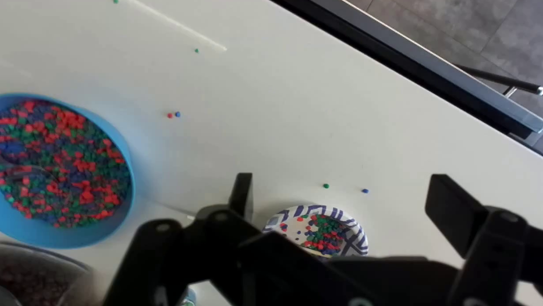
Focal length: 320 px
Quick one: depth of the tabletop near <275, 114> in cm? Number only.
38.0
So how far away from us is the surface at <115, 43> in this picture in cm? Number only.
36.0
From the camera's point of view, is the surface at <206, 64> more than 30 centimeters away?
Yes.
Of the two, the surface at <58, 290> and the surface at <533, 105>, which is closest to the camera?
surface at <58, 290>
what depth is the surface at <223, 8> at
[cm] Number only.
34.5
What's the distance from my viewpoint to the surface at <507, 50> in cm? Number only.
108.8
Depth estimate for the surface at <421, 43>, please. [cm] Number only.
108.5
